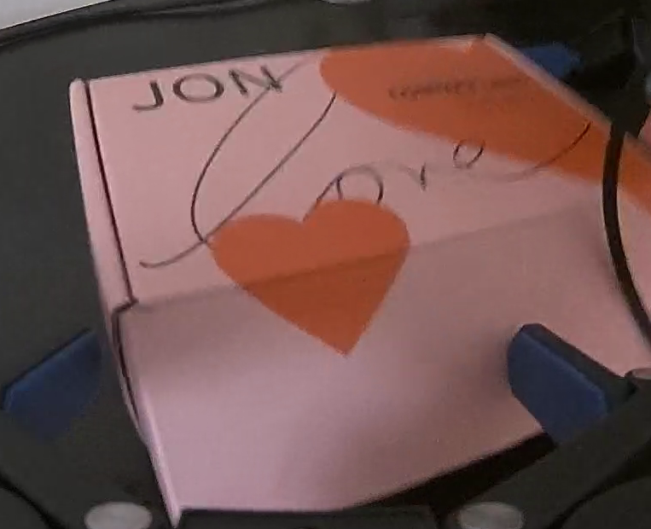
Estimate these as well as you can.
**Question:** I'd like the distance from the camera to the point at x=595, y=507. (in inches)
**Answer:** 2.5 inches.

**Question:** Estimate how far from the lens the point at x=4, y=285 is. (in inches)
**Answer:** 8.3 inches.

**Question:** Please report the distance between the lens and the point at x=197, y=38. (in inches)
**Answer:** 15.1 inches.

